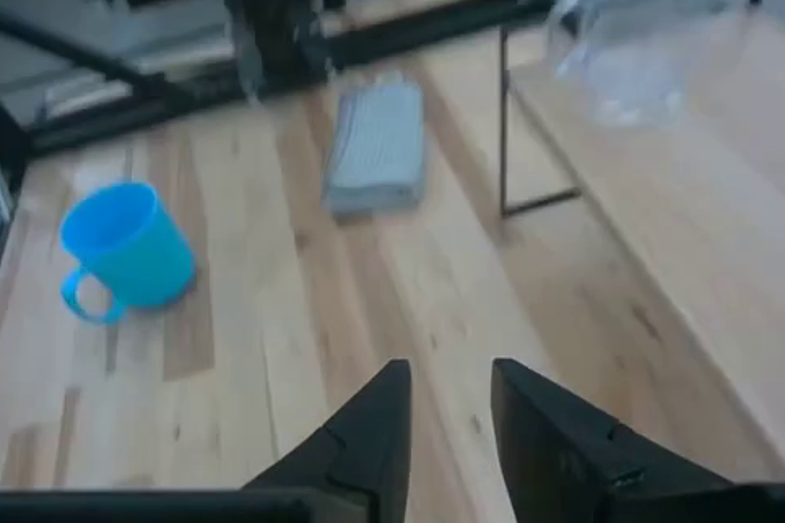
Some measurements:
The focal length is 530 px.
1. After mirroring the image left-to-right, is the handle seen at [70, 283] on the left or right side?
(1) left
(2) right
2
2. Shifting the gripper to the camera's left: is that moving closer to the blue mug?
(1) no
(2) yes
2
